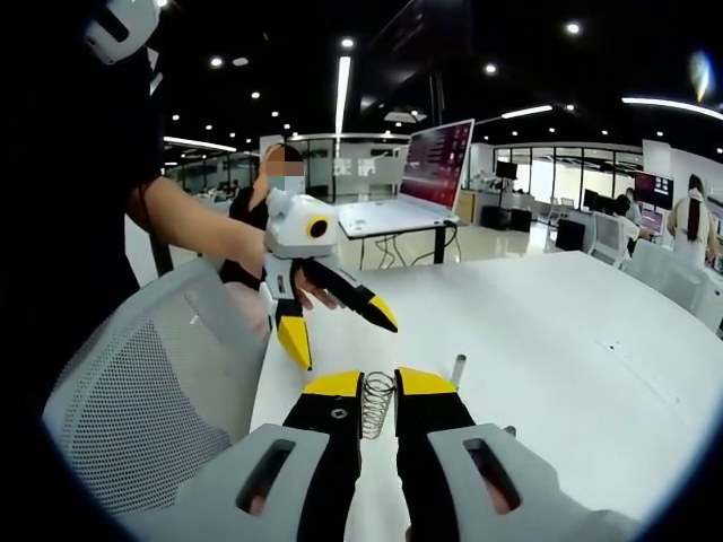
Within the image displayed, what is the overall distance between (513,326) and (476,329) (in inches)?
3.07

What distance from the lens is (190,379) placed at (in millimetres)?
183

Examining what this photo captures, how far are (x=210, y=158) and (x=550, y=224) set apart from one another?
8.17 m

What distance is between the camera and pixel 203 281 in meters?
0.27

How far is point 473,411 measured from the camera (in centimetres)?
22.6

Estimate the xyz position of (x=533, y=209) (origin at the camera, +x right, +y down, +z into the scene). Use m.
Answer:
(3.908, -1.366, 4.681)

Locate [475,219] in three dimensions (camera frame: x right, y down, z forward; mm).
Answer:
(2172, -976, 4613)

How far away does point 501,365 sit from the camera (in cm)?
29.2

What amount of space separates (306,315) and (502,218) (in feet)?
16.33

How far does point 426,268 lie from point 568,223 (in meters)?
4.46

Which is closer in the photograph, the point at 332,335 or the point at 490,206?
the point at 332,335

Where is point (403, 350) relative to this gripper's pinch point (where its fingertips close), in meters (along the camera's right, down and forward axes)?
(0.046, 0.066, 0.219)

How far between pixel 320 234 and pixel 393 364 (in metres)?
0.20

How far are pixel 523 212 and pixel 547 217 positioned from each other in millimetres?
898

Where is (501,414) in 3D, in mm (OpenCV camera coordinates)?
(154, 177, 213)

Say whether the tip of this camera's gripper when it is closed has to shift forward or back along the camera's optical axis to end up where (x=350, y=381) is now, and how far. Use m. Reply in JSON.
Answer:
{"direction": "back", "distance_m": 0.030}

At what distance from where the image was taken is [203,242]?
0.28 metres

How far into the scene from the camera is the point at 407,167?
2.502 feet

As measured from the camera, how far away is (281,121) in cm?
463.3

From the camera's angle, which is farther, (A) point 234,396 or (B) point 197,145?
(B) point 197,145

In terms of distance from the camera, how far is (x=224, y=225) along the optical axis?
28.1 cm

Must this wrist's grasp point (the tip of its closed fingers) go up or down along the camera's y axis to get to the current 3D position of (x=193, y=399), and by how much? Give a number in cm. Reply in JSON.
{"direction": "down", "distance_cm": 8.0}

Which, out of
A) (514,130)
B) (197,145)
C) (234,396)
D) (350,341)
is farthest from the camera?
(514,130)

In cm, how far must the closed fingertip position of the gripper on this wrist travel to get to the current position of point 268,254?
19.2

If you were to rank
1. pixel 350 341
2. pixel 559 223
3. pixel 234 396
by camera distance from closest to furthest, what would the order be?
pixel 234 396 < pixel 350 341 < pixel 559 223

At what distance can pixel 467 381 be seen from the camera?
275 millimetres
